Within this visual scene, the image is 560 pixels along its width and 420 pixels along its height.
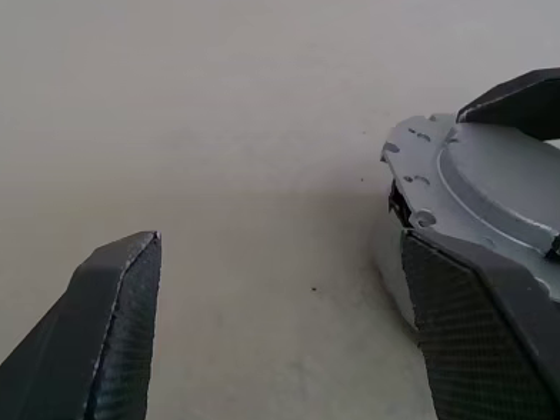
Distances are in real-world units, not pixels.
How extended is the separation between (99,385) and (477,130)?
183mm

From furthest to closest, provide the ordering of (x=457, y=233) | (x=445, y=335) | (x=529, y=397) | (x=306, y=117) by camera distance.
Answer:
1. (x=306, y=117)
2. (x=457, y=233)
3. (x=445, y=335)
4. (x=529, y=397)

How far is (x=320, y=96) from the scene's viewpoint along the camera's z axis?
294 mm

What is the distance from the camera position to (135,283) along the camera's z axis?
0.082m

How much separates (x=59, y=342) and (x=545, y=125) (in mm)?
208

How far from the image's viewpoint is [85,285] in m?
0.073

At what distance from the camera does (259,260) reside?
0.676 ft

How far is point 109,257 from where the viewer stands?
0.267ft

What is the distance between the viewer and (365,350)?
0.188 m

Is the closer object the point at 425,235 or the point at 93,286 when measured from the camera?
the point at 93,286

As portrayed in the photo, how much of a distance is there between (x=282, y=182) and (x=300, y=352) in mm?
80

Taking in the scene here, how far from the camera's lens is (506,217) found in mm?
176

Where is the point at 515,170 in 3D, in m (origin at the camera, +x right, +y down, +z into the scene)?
(0.077, -0.013, 0.194)

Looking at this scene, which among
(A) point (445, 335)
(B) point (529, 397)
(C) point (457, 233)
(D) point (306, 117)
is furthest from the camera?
(D) point (306, 117)

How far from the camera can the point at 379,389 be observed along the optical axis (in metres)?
0.179

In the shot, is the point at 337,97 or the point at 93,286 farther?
the point at 337,97

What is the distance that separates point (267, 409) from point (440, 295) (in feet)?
0.309

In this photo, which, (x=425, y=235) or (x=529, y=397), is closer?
(x=529, y=397)

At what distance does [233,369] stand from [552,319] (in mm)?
119

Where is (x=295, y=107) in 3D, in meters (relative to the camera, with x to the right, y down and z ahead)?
(0.007, -0.051, 0.282)

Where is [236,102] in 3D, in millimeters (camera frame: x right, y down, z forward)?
(-22, -53, 277)

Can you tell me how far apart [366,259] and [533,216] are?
0.062 m

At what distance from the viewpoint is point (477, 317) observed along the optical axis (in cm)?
7.7
